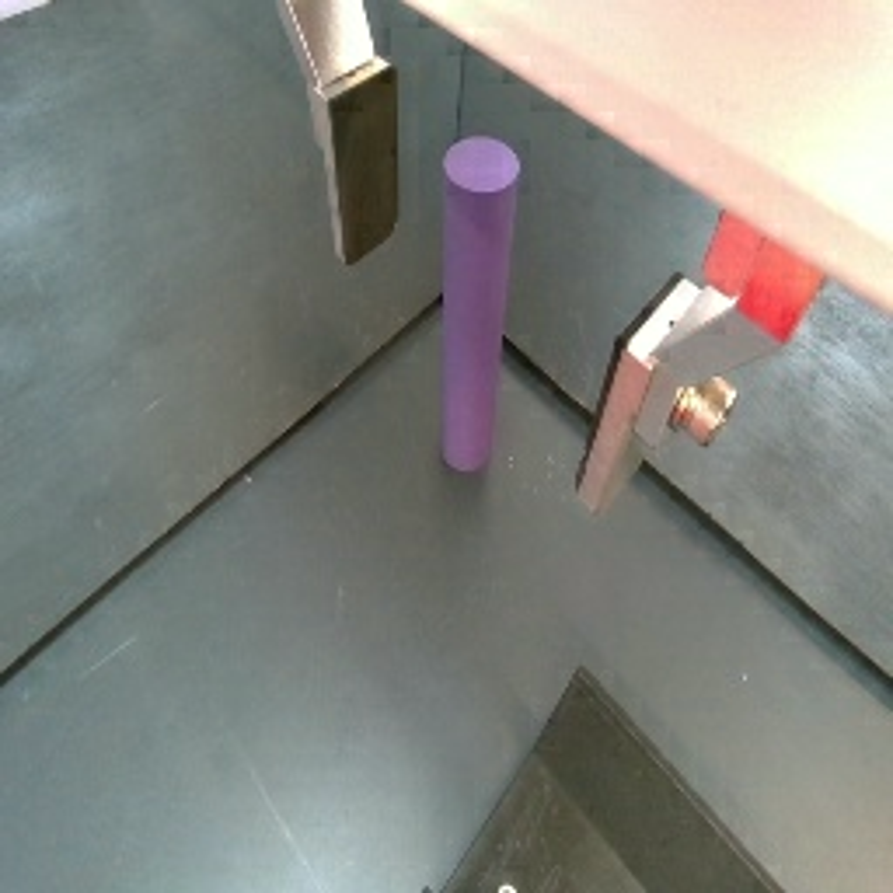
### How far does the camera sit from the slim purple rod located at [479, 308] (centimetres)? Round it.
Somewhere near 26 centimetres.

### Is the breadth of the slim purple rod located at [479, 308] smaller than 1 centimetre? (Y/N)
N.

